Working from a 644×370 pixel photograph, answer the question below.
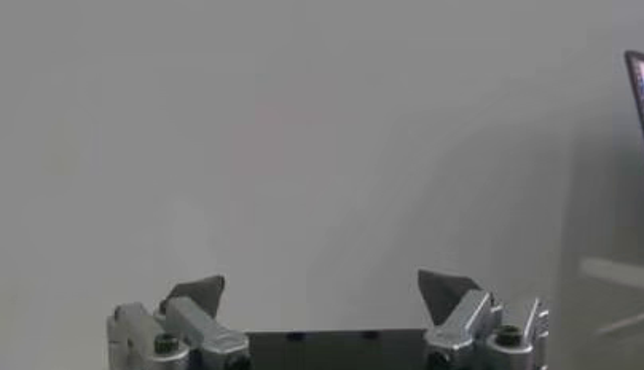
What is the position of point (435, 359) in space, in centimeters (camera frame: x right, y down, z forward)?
(3.3, 5.0, 15.3)

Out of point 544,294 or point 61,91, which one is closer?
point 61,91

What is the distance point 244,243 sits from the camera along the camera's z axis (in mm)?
579

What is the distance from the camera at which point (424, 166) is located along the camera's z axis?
631mm

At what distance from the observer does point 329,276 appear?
60.4 cm

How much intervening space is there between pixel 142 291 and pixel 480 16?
51.0cm

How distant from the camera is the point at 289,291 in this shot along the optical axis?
23.33 inches

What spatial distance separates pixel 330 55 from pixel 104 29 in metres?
0.24

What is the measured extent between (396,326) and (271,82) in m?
0.32

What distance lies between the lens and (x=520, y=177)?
66.3 centimetres

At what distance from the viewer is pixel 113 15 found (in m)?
0.54

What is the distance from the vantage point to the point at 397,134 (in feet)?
2.04

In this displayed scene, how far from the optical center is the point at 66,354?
0.54m

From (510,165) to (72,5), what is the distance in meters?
0.53

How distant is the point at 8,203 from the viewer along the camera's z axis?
520mm

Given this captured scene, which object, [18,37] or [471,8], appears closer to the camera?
[18,37]

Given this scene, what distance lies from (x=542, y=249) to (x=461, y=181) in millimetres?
141

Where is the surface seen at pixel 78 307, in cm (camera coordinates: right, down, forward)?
(-25.2, 12.6, 53.8)

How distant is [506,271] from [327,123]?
289 mm

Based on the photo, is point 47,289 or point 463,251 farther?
point 463,251

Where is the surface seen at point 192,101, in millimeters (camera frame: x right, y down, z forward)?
(-140, -90, 561)
